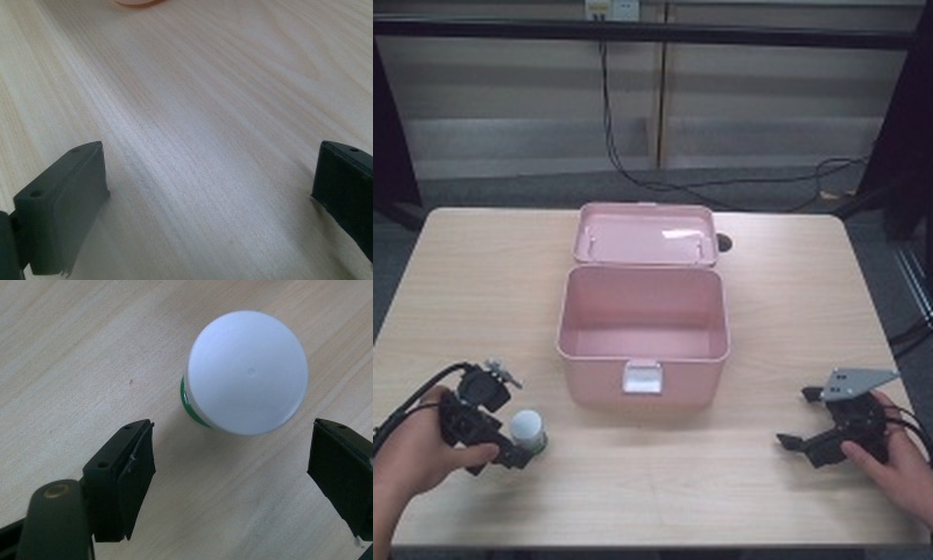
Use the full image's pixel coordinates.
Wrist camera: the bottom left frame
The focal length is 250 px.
the jar @ (246, 374) physical width - 40 mm.
the jar @ (246, 374) z-depth - 81 mm.
